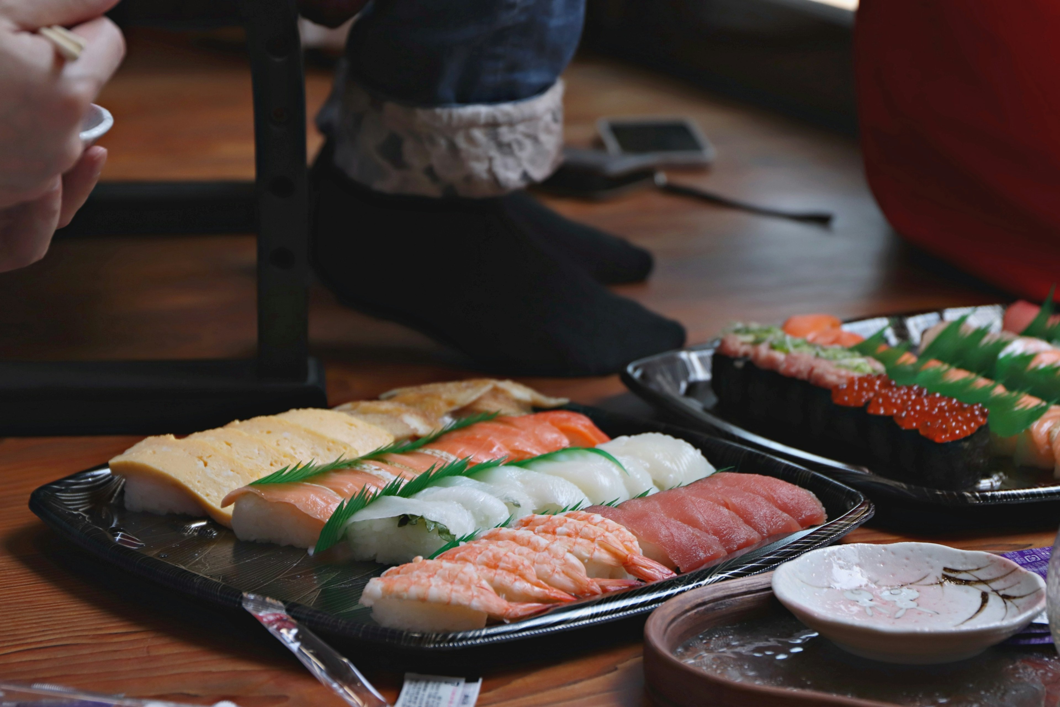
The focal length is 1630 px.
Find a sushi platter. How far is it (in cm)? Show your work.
Pixel: (430, 514)
Edges: (42, 514), (869, 514)
Span in pixels = 869 - 42 = 827 px
Real span: about 34.4 cm
Depth = focal length * real span / span in pixels = 1630 * 34.4 / 827 = 67.8 cm
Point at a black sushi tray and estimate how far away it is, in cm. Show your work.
Pixel: (341, 584)
Edges: (30, 508), (869, 514)
Span in pixels = sqrt((869 - 30)^2 + (514 - 508)^2) = 839 px
Real span: about 34.0 cm
Depth = focal length * real span / span in pixels = 1630 * 34.0 / 839 = 66.1 cm
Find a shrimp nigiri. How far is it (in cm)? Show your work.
Pixel: (439, 598)
Edges: (363, 591), (547, 606)
Span in pixels = sqrt((547 - 363)^2 + (606 - 591)^2) = 185 px
Real span: about 6.9 cm
Depth = focal length * real span / span in pixels = 1630 * 6.9 / 185 = 60.8 cm
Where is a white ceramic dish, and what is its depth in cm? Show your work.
Pixel: (908, 600)
Edges: (773, 591), (1044, 606)
Span in pixels = sqrt((1044 - 773)^2 + (606 - 591)^2) = 271 px
Real span: about 10.3 cm
Depth = focal length * real span / span in pixels = 1630 * 10.3 / 271 = 62.0 cm
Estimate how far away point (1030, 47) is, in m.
0.97
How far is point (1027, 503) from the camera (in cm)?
72.9
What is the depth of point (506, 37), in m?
0.86
